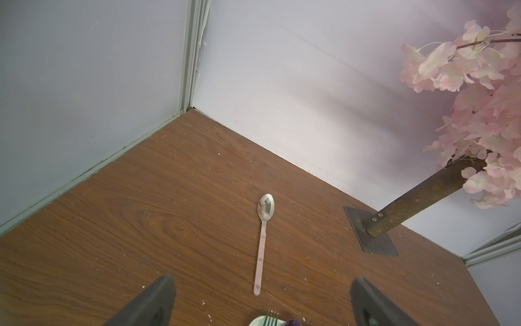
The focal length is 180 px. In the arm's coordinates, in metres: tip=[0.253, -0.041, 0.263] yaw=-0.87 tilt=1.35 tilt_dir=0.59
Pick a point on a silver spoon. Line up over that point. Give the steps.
Silver spoon: pixel (265, 209)
Spot straight below the gripper: below the picture
Offset right in the picture ≈ 0.113 m
Offset up in the picture ≈ 0.241 m
Picture right, in the arm's axes = (cos(yaw), sin(yaw)) = (cos(-0.87), sin(-0.87)) = (0.645, -0.764)
Picture up, in the arm's axes = (-sin(yaw), cos(yaw)) = (0.764, 0.645)
Move = offset right * picture right + offset up * picture up = 0.113 * (0.645, -0.764) + 0.241 * (0.764, 0.645) = (0.257, 0.069) m
Goal = tip + move = (0.253, -0.041) + (0.257, 0.069) = (0.510, 0.028) m
Distance to move = sqrt(0.257^2 + 0.069^2) = 0.266 m
Already lined up (within 0.02 m)? 0.266 >= 0.02, so no
